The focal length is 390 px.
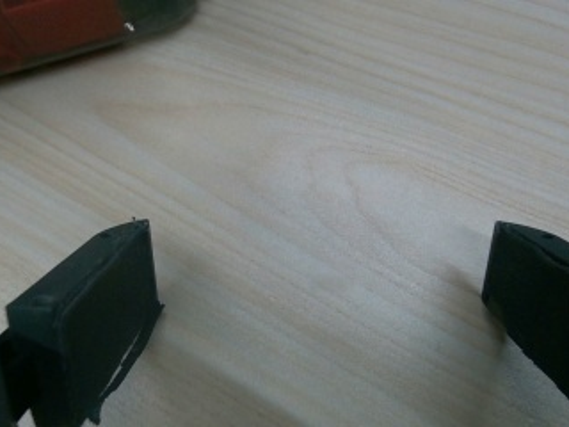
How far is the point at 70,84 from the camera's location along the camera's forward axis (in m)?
0.14

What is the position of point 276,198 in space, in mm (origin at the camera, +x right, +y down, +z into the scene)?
(-2, -4, 115)

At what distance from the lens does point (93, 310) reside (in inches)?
2.49

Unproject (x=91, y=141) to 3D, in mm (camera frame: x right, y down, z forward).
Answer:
(-63, -24, 126)

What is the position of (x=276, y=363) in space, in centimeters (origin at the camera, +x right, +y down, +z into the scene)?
(-0.2, 3.7, 9.4)

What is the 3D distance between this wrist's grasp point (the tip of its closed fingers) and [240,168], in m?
0.03

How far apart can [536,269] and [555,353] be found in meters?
0.01

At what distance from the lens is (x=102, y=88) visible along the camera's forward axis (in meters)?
0.14

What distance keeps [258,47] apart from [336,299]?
0.327ft

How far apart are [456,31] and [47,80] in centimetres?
15.5

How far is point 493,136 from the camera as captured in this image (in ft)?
0.41

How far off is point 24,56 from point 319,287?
123 millimetres

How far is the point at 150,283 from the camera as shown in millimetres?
86

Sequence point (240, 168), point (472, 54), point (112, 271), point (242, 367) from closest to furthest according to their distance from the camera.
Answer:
point (112, 271)
point (242, 367)
point (240, 168)
point (472, 54)

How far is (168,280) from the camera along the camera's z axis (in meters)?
0.10

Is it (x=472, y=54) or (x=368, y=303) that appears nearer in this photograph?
(x=368, y=303)

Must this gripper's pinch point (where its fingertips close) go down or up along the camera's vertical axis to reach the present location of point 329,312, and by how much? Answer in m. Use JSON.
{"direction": "down", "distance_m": 0.019}

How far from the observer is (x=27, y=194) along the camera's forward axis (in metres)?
0.12

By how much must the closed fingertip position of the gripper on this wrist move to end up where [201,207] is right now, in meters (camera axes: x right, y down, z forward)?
(-0.034, -0.008, 0.002)

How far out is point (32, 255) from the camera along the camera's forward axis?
0.352 ft

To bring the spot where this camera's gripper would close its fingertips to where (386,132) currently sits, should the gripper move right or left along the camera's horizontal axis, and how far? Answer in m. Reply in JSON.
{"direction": "right", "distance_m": 0.025}

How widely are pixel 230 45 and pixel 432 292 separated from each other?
0.11 m

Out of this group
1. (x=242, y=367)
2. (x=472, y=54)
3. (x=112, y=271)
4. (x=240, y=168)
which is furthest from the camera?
(x=472, y=54)

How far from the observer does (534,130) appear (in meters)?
0.13

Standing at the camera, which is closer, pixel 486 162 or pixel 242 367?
pixel 242 367
